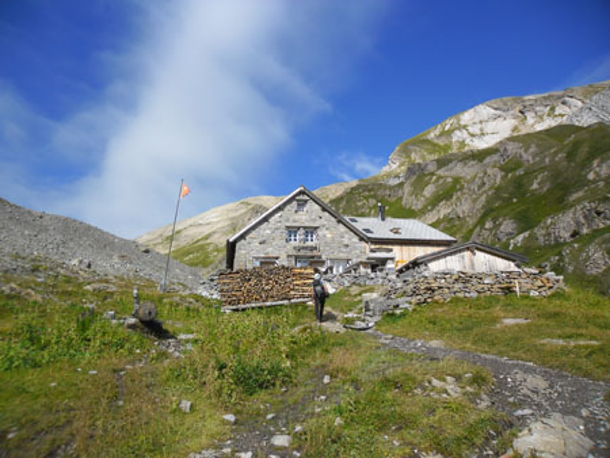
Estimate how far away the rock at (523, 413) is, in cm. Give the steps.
Opposite edges: (513, 413), (533, 412)
Physical span ≈ 23.0 cm
Span in pixels = √((533 − 513)² + (413 − 412)²) = 20 px
Focal length ≈ 480 px
Depth = focal length × physical span / span in pixels = 480 × 23.0 / 20 = 552.0 cm
